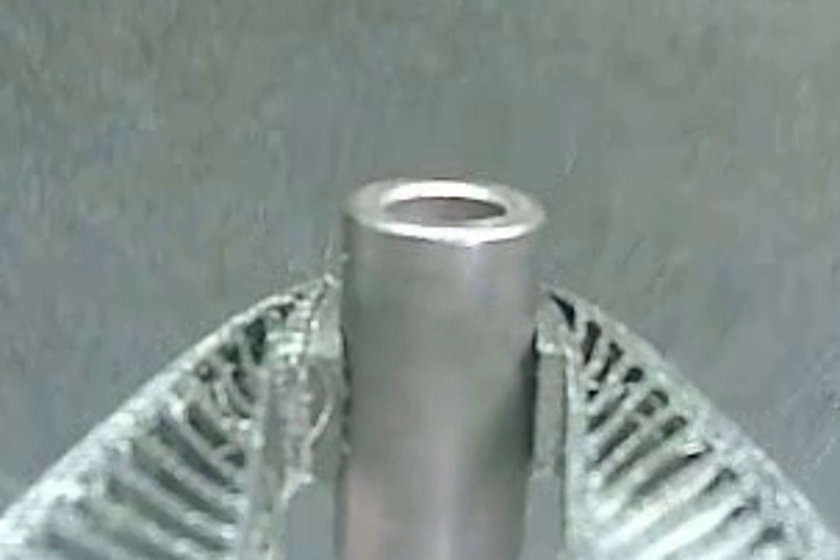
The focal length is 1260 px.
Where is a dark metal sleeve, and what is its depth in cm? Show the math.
Location: (439, 253)
Edges: (349, 387), (534, 395)
Size in the image = sqrt((534 - 349)^2 + (395 - 387)^2) = 185 px
Real size ≈ 1.8 cm
Distance = focal length * real size / size in the image = 1260 * 1.8 / 185 = 12.3 cm
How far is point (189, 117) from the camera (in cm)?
23.2
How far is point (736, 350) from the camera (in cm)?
23.5
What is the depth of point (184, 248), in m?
0.23
